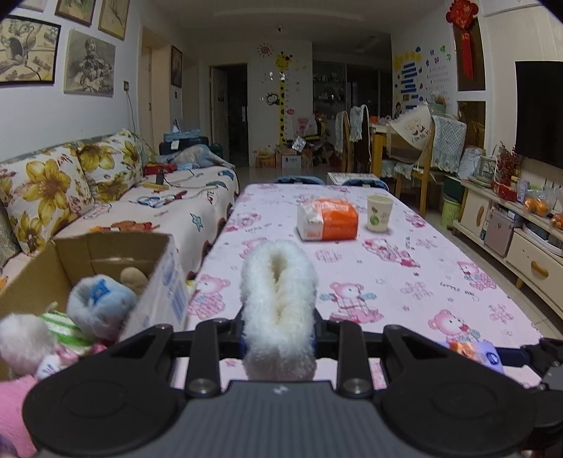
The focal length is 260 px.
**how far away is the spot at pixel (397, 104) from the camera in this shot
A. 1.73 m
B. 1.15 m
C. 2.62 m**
C

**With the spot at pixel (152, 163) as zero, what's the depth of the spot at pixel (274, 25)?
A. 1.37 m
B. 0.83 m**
B

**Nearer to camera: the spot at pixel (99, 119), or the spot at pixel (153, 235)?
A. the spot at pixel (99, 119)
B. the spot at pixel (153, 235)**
B

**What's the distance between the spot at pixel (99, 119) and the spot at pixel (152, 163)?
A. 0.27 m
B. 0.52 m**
B

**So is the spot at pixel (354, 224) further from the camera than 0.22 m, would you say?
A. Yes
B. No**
A

